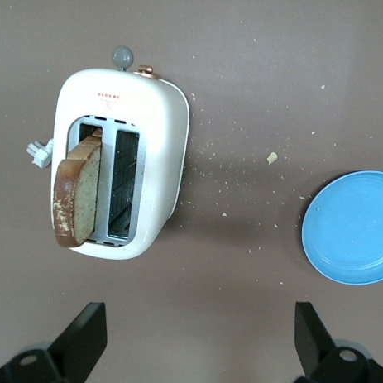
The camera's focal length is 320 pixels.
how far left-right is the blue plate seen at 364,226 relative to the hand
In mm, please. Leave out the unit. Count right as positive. 248
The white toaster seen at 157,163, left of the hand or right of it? left
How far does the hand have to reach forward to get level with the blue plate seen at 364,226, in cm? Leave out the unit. 36.9
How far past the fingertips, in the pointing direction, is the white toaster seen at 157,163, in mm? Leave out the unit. 204
